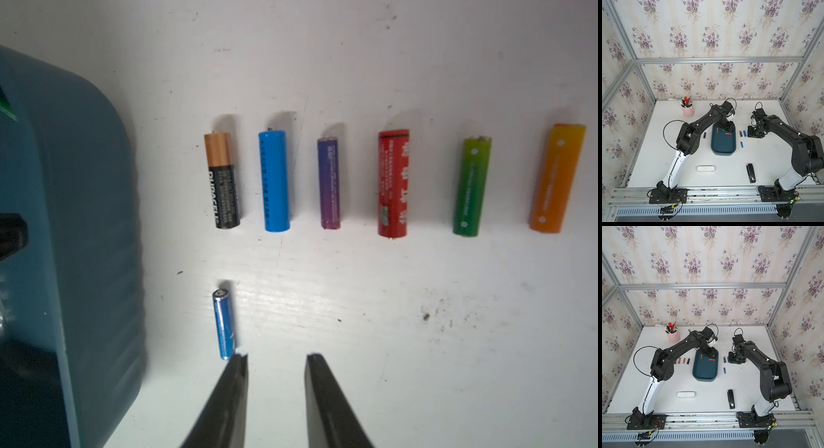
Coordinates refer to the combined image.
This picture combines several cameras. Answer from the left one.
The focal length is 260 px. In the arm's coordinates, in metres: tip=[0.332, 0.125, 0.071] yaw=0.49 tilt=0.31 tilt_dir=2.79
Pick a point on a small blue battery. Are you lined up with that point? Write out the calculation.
Small blue battery: pixel (223, 323)
Spot straight below the gripper: (293, 285)
Error right in the picture ≈ -0.043 m
Error up in the picture ≈ -0.025 m
Picture right, in the arm's axes = (cos(yaw), sin(yaw)) = (cos(0.49), sin(0.49)) = (0.882, 0.471)
Picture up, in the arm's axes = (-sin(yaw), cos(yaw)) = (-0.471, 0.882)
Move = error right · picture right + error up · picture up = -0.043 · (0.882, 0.471) + (-0.025) · (-0.471, 0.882) = (-0.026, -0.042) m
Goal = tip + move = (0.332, 0.125) + (-0.026, -0.042) = (0.306, 0.083) m
Distance to move = √((-0.026)² + (-0.042)²) = 0.049 m
Lined up (within 0.02 m)? 0.049 ≥ 0.02, so no
